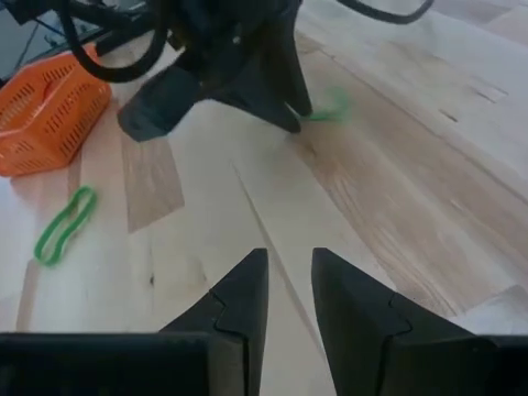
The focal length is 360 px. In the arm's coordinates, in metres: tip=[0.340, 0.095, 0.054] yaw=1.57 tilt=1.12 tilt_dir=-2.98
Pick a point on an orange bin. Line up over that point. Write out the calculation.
Orange bin: pixel (21, 138)
Spot straight below the gripper: (331, 345)
Gap right in the picture ≈ -0.238 m
Gap up in the picture ≈ 0.190 m
Picture right, in the arm's axes = (cos(yaw), sin(yaw)) = (cos(1.57), sin(1.57)) = (0.001, 1.000)
Picture up, in the arm's axes = (-sin(yaw), cos(yaw)) = (-1.000, 0.001)
Move = gap right × picture right + gap up × picture up = -0.238 × (0.001, 1.000) + 0.190 × (-1.000, 0.001) = (-0.190, -0.238) m
Goal = tip + move = (0.340, 0.095) + (-0.190, -0.238) = (0.150, -0.143) m
Length of the move = √((-0.190)² + (-0.238)²) = 0.305 m
Lined up already (within 0.02 m)? 0.305 ≥ 0.02, so no
